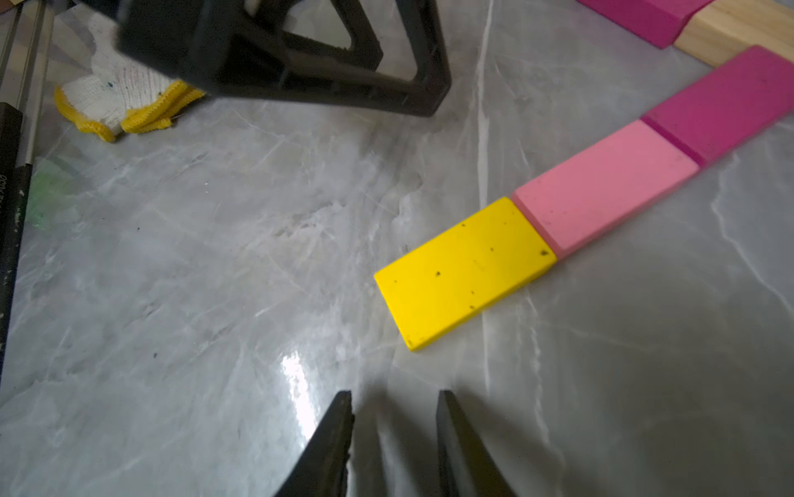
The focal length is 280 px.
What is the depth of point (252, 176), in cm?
15.6
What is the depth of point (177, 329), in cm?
12.8
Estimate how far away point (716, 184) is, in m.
0.113
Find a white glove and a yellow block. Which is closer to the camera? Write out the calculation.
White glove: pixel (115, 99), depth ~ 18.5 cm
Yellow block: pixel (464, 271), depth ~ 10.1 cm
Depths: 10.1 < 18.5
Closer to the camera: yellow block
